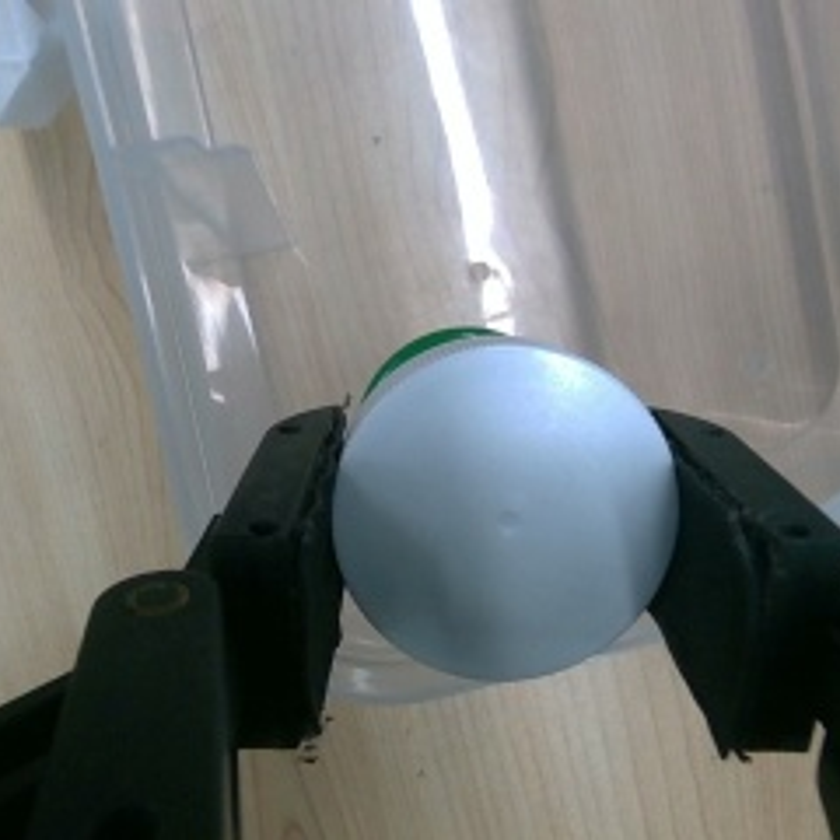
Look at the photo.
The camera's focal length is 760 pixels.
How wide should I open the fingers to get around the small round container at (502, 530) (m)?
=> 0.040
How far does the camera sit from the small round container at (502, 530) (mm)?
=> 86
